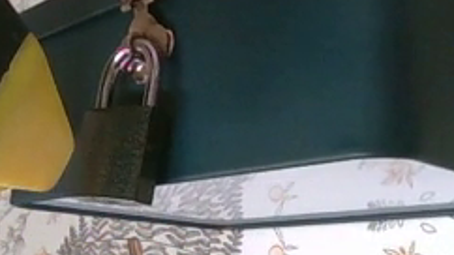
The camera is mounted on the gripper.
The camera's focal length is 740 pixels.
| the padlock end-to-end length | 5.0 centimetres. |
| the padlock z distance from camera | 21.2 centimetres. |
